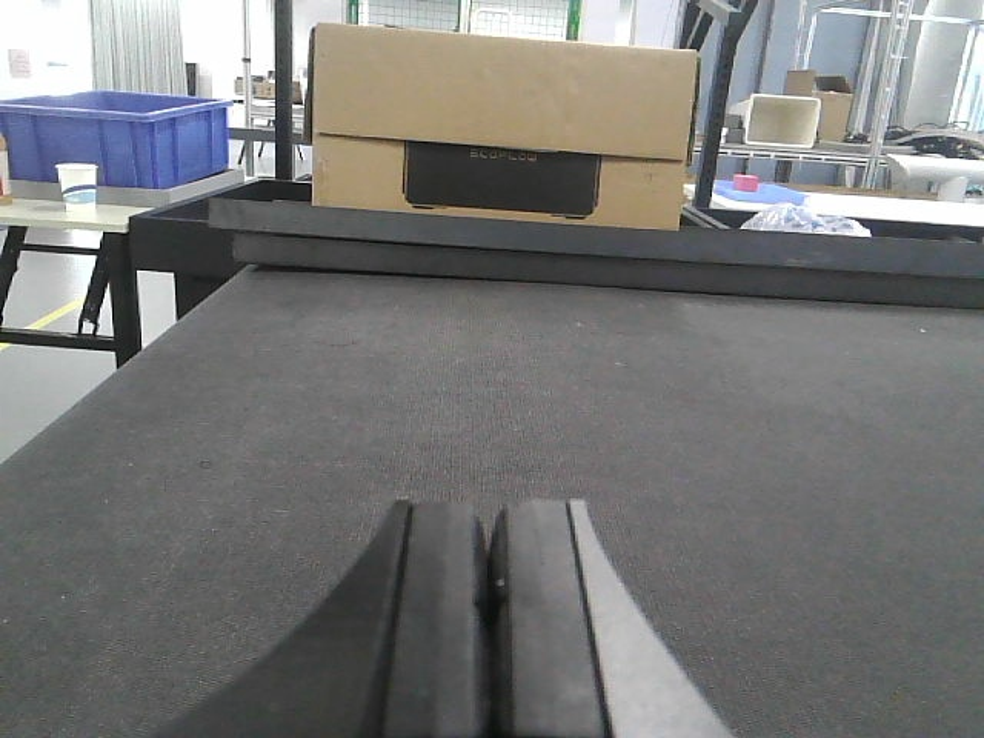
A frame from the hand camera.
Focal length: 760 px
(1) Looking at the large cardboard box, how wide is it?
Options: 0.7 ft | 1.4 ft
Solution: 0.7 ft
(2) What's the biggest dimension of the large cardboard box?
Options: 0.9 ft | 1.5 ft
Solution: 1.5 ft
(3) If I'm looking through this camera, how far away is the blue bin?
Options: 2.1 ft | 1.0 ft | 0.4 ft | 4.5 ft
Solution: 4.5 ft
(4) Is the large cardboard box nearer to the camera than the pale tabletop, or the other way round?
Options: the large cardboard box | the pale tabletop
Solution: the large cardboard box
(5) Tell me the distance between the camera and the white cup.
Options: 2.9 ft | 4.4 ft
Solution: 4.4 ft
